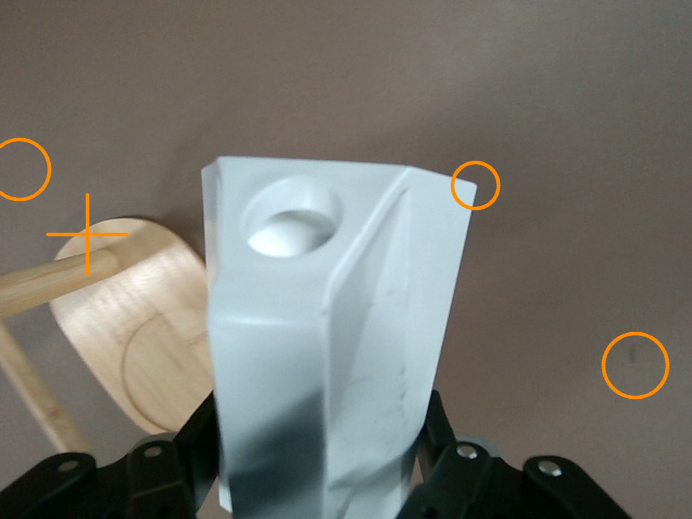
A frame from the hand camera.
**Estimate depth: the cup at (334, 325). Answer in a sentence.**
It's 9.0 cm away.

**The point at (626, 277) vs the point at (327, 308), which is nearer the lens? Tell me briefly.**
Closer: the point at (327, 308)

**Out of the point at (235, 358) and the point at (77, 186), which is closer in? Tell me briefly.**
the point at (235, 358)

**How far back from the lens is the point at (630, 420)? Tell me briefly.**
42.2 cm from the camera.

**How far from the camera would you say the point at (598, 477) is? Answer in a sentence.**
Its depth is about 43.0 cm.

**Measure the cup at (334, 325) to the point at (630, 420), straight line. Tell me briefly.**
Somewhere around 46.4 cm.

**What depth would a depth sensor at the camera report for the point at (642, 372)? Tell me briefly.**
Around 41.4 cm.

